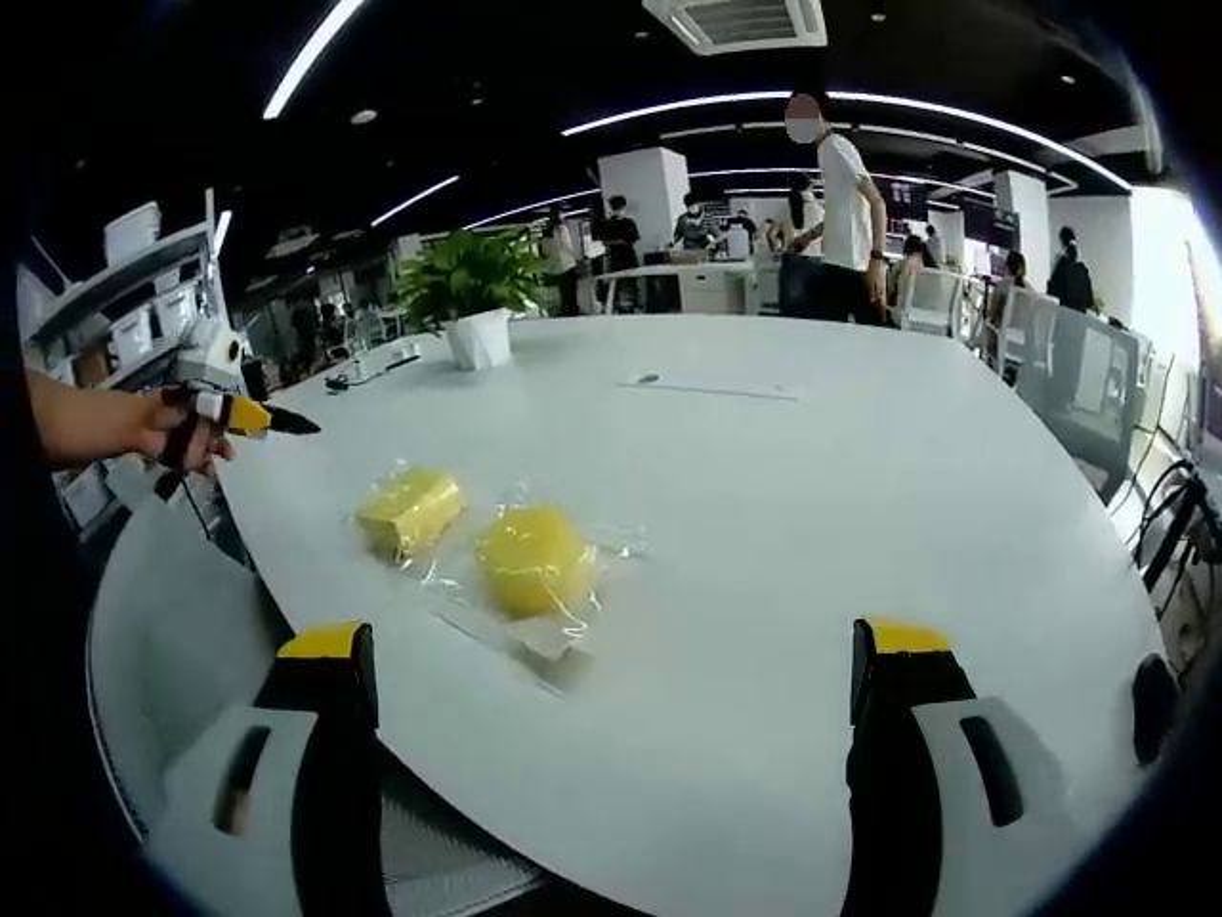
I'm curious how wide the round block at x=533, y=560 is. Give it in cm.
The round block at x=533, y=560: about 8.2 cm.
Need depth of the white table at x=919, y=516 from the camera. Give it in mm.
Maybe 278 mm.
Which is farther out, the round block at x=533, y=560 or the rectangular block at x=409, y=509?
Looks like the rectangular block.
